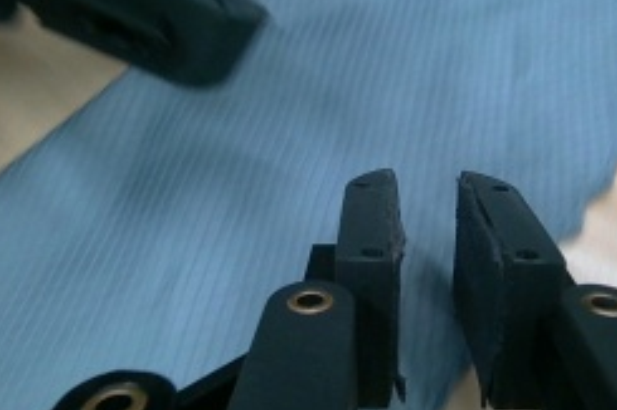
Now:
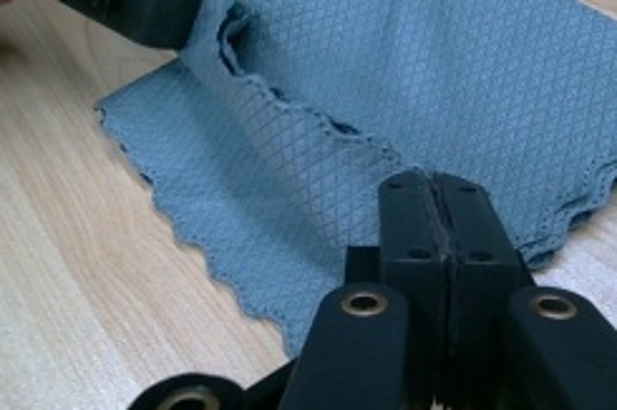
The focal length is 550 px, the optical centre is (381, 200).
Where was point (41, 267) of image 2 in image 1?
out of view
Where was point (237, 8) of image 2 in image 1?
moved
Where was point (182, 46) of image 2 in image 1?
moved
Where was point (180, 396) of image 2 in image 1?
on the gripper
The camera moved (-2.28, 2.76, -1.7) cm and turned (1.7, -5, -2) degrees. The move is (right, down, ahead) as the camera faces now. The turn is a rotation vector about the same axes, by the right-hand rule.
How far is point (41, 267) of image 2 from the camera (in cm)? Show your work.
Match in image 1: out of view, so can't triangulate
Depth ≈ 13.8 cm
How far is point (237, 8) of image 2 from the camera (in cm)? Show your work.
Match in image 1: it moved, so can't triangulate
Depth ≈ 15.0 cm
